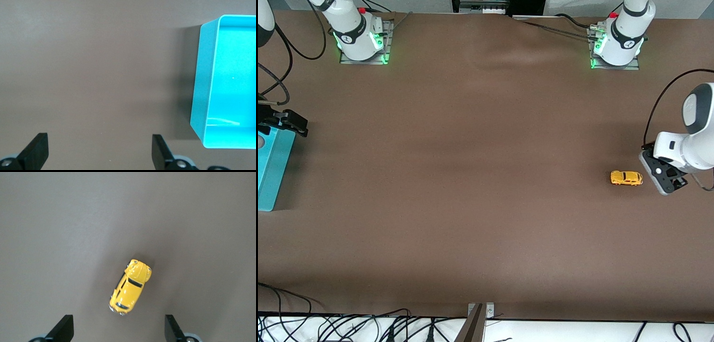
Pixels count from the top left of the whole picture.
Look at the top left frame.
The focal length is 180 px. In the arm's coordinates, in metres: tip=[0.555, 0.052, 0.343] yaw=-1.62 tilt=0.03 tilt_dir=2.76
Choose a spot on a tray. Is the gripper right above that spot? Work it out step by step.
Tray: at (202, 83)
Spot straight below the gripper: (109, 77)
Gap right in the picture ≈ 0.246 m
Gap up in the picture ≈ -0.009 m
Picture right, in the arm's axes = (cos(yaw), sin(yaw)) = (cos(-1.62), sin(-1.62)) = (-0.049, -0.999)
Picture up, in the arm's axes = (-sin(yaw), cos(yaw)) = (0.999, -0.049)
Move = gap right * picture right + gap up * picture up = 0.246 * (-0.049, -0.999) + (-0.009) * (0.999, -0.049) = (-0.021, -0.245) m
New position = tip + move = (0.555, 0.052) + (-0.021, -0.245) = (0.534, -0.193) m
Distance to move = sqrt((-0.021)^2 + (-0.245)^2) = 0.246 m
Lined up (within 0.02 m)? 0.246 >= 0.02, so no
